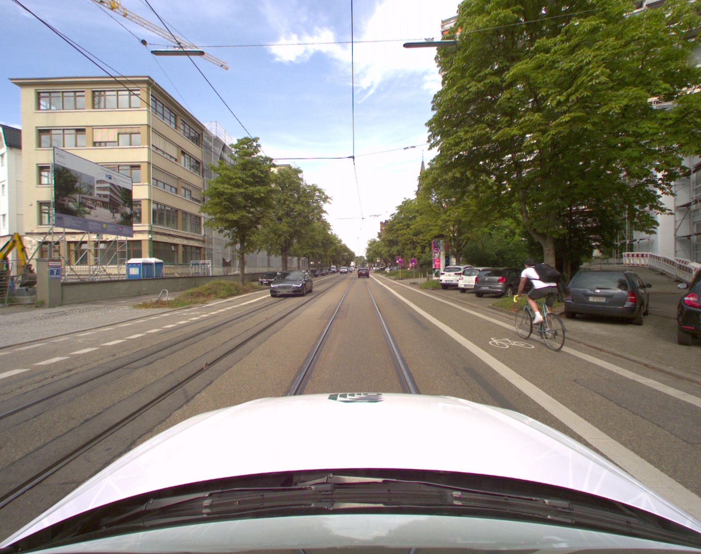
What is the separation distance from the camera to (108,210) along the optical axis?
17.4 metres

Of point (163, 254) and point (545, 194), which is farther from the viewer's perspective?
point (163, 254)

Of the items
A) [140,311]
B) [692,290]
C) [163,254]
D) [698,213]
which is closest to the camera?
[692,290]

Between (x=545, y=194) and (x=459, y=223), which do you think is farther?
(x=459, y=223)

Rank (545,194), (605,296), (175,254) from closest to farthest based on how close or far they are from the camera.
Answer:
(605,296) → (545,194) → (175,254)

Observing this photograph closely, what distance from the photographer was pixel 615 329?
26.1 ft

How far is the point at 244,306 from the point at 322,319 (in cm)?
561

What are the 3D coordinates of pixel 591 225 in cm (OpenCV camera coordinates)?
(1314, -278, 1783)

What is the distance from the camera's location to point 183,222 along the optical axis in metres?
42.8

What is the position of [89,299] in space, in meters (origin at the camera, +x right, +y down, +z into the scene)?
(-12.34, 1.02, 15.58)

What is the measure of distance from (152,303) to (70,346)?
27.6 ft

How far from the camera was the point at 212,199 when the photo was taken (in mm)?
23950

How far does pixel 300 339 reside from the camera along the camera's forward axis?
281 inches

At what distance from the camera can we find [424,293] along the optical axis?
19.8 meters

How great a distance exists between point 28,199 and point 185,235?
14.9m

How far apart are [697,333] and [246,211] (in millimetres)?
24811

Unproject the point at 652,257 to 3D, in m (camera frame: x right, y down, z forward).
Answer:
(20.35, -1.34, 22.14)

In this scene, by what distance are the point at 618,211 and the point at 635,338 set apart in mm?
12901

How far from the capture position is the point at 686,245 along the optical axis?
22095 mm

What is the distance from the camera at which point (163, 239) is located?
3661 centimetres

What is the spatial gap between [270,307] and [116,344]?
6.33 m

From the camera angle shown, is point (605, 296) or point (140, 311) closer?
point (605, 296)

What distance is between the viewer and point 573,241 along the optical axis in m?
18.1
